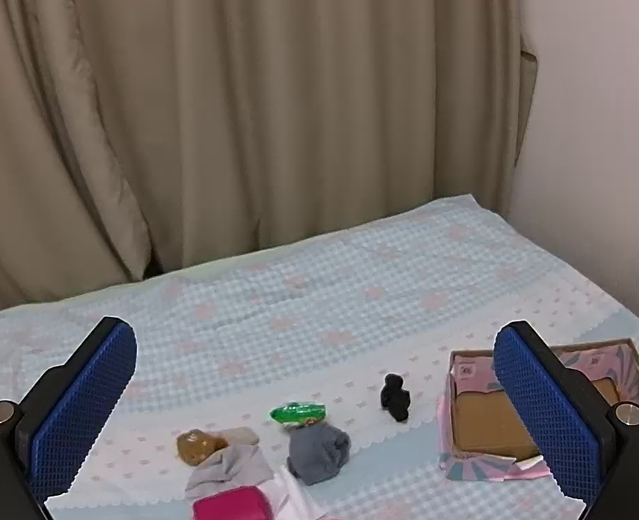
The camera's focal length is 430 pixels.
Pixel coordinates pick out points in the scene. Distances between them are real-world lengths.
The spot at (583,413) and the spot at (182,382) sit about 75.1 cm from each other.
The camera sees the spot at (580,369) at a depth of 58.6 cm.
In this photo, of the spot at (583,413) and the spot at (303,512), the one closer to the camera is the spot at (583,413).
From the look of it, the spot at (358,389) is 69.8 cm from the camera.
